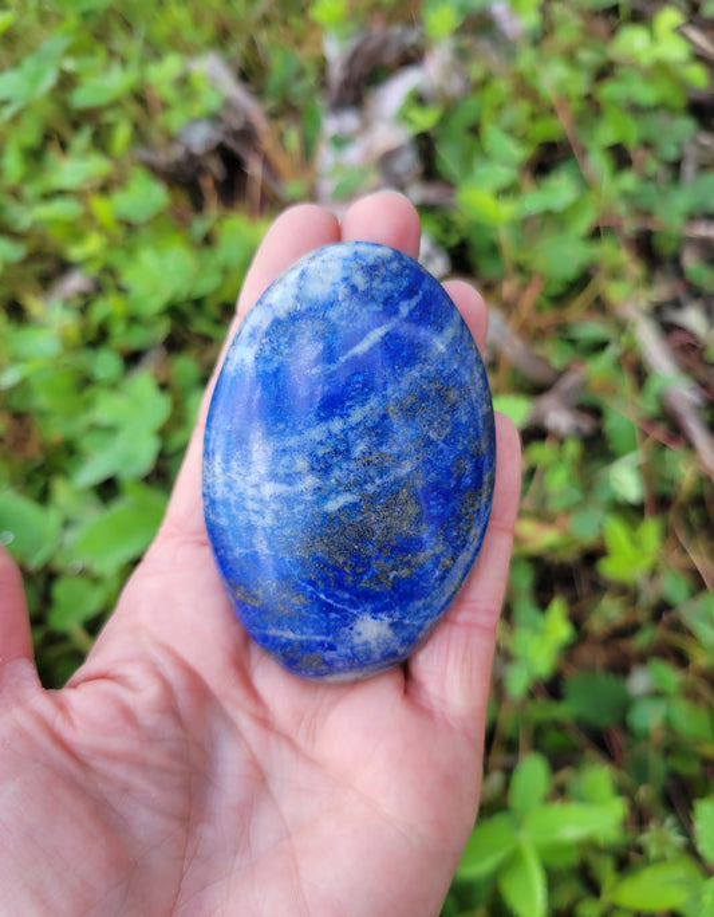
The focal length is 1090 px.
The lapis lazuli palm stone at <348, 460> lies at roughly 21.5cm from the camera.
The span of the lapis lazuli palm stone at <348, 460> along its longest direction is 8.7cm.
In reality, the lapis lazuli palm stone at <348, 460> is 5.8cm wide.
